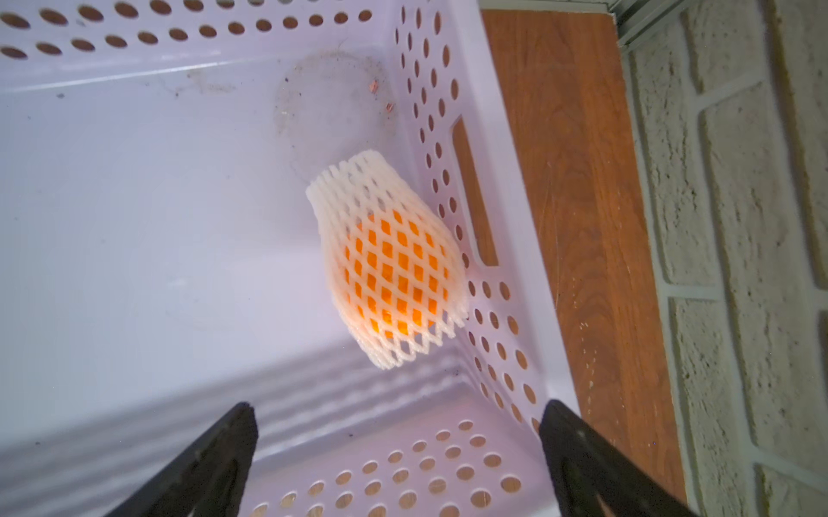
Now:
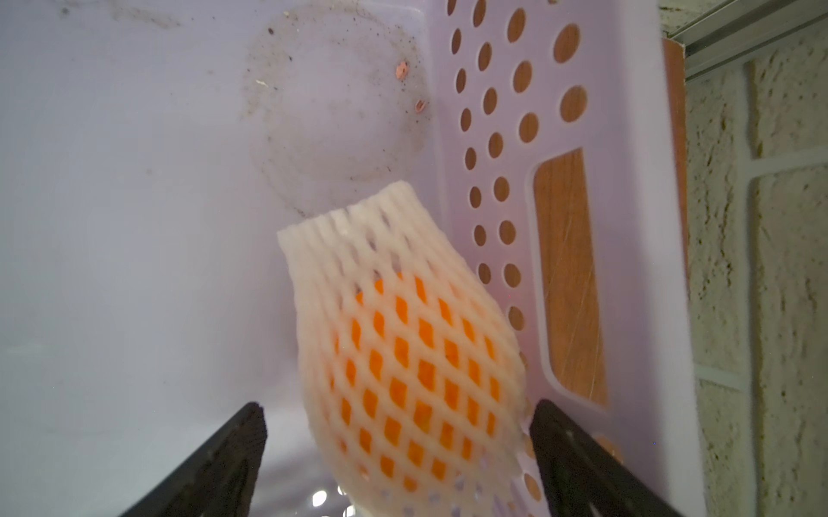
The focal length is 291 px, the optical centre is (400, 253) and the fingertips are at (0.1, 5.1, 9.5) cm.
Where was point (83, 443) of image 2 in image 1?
[212, 332]
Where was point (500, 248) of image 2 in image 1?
[445, 189]
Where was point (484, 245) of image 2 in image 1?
[438, 190]
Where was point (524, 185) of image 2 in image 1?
[447, 144]
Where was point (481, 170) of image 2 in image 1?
[428, 141]
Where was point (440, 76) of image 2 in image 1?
[399, 85]
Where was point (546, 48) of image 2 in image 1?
[439, 59]
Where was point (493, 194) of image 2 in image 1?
[436, 155]
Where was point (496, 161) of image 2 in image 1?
[433, 133]
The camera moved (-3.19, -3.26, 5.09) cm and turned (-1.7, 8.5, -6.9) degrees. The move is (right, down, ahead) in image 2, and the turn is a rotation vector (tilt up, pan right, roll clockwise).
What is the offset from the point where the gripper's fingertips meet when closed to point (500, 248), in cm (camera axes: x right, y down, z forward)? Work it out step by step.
Same point in image 1: (445, 189)
Lens distortion: small
Without the rotation = (445, 189) rotated by (1.7, -8.5, 6.9) degrees = (410, 184)
Parallax in x = 410 − 500 = -90 px
Pixels from centre = 410 − 400 = 10 px
Depth = (focal length × move right − pixels from centre × move ahead) ÷ parallax = (291 × (-3.19) − 10 × 5.09) ÷ (-90) = (-928.29 − 50.9) ÷ (-90) = -979.19 ÷ (-90) = 10.9 cm
Right of the camera = (x − centre x) × depth ÷ focal length = (500 − 400) × 10.9 ÷ 291 = 3.7 cm
Down from the camera = (y − centre y) × depth ÷ focal length = (248 − 253) × 10.9 ÷ 291 = -0.2 cm
Offset = (right, down, depth) − fingertips = (3.7, -0.2, 10.9) − (0.1, 5.1, 9.5) = (3.6, -5.3, 1.4) cm
Is that point where the fingertips would close? no
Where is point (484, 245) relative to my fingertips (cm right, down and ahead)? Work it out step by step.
Same point in image 1: (438, 190)
Lens distortion: small
Without the rotation = (438, 190) rotated by (1.7, -8.5, 6.9) degrees = (403, 184)
Parallax in x = 403 − 484 = -81 px
Pixels from centre = 403 − 400 = 3 px
Depth = (focal length × move right − pixels from centre × move ahead) ÷ parallax = (291 × (-3.19) − 3 × 5.09) ÷ (-81) = (-928.29 − 15.27) ÷ (-81) = -943.56 ÷ (-81) = 11.6 cm
Right of the camera = (x − centre x) × depth ÷ focal length = (484 − 400) × 11.6 ÷ 291 = 3.3 cm
Down from the camera = (y − centre y) × depth ÷ focal length = (245 − 253) × 11.6 ÷ 291 = -0.3 cm
Offset = (right, down, depth) − fingertips = (3.3, -0.3, 11.6) − (0.1, 5.1, 9.5) = (3.2, -5.4, 2.1) cm
Is that point where the fingertips would close? no
